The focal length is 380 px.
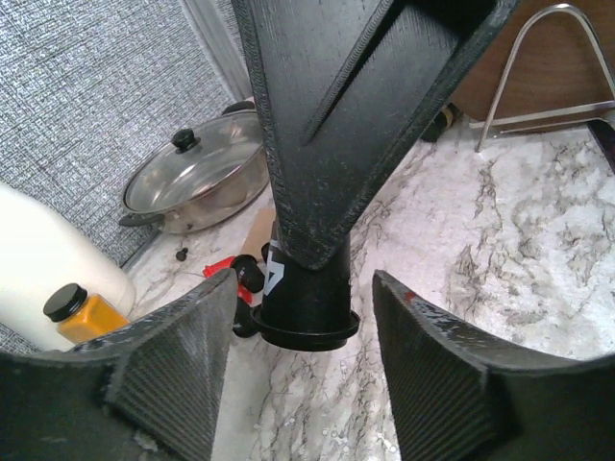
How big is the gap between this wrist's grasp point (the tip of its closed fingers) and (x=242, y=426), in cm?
24.2

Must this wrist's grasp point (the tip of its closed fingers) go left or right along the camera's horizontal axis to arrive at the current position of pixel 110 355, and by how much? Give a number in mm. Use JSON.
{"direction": "left", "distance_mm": 29}

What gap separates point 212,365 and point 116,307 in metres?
0.440

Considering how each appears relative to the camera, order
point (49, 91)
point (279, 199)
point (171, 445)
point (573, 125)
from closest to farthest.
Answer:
point (171, 445) → point (279, 199) → point (573, 125) → point (49, 91)

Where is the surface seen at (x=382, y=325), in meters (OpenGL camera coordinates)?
(0.025, -0.031, -0.126)

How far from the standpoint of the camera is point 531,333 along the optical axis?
11.57 inches

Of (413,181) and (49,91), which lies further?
(49,91)

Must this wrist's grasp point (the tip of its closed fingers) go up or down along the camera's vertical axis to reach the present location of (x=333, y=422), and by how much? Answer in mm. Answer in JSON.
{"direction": "down", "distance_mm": 136}

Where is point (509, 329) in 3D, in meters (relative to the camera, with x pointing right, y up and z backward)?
(0.164, -0.080, -0.303)

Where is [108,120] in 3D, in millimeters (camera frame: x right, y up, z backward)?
(-338, 190, -634)

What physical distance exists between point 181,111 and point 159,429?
2.495ft

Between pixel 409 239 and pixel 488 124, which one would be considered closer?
pixel 409 239

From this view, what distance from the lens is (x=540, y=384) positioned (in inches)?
1.75

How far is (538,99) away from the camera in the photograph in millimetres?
427

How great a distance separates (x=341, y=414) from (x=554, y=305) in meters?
0.195

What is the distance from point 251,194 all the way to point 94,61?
342 millimetres

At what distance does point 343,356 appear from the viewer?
13.48 inches

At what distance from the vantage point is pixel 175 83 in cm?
73.3

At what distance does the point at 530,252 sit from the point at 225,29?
0.699 m

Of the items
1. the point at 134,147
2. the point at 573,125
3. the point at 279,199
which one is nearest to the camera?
the point at 279,199

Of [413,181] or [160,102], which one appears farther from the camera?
[160,102]

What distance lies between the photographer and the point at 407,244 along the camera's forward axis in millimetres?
411

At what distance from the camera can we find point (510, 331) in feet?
0.989

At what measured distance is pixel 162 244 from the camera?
0.611m

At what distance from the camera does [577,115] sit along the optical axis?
429mm

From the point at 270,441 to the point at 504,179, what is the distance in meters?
0.366

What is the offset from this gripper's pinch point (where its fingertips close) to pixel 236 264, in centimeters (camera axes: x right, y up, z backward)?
(-7.7, -2.1, -29.5)
